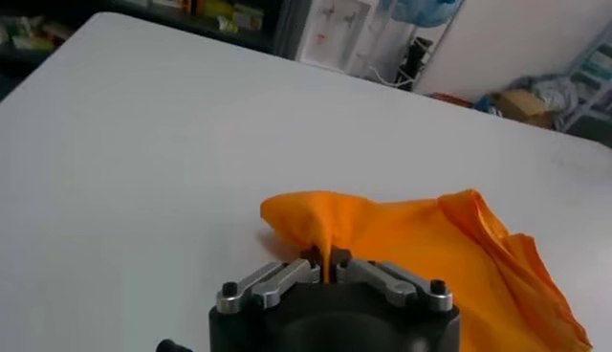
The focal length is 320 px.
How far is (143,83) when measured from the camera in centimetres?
36.6

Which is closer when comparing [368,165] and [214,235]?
[214,235]

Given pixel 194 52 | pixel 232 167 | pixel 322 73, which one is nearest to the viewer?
pixel 232 167

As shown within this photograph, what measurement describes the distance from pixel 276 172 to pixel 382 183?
0.133 meters

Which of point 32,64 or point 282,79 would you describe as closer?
point 282,79

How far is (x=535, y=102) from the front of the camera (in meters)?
2.071

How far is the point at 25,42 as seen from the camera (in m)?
1.411

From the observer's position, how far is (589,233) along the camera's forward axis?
1.500ft

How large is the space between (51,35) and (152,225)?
5.996 feet

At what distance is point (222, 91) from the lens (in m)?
0.410

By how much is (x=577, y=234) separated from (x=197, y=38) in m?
0.637

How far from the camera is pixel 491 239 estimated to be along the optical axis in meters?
0.303

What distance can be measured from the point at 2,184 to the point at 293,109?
30.7cm

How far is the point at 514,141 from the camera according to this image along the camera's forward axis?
0.640 meters

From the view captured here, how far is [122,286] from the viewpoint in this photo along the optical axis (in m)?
0.199

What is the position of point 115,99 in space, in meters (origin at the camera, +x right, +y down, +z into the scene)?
(-0.201, -0.085, 0.329)

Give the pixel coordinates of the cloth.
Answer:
(411, 239)

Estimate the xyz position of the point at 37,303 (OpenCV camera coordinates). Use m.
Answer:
(-0.153, 0.070, 0.178)
